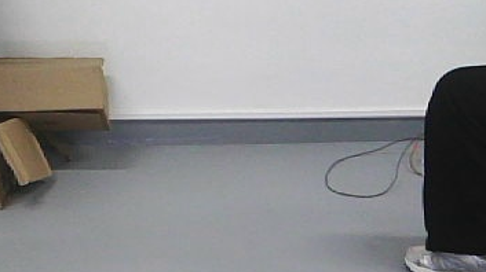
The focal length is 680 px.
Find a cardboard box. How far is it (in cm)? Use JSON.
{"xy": [59, 94], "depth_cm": 228.6}
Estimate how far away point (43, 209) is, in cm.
220.5
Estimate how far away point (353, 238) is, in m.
2.023
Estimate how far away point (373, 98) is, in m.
2.596
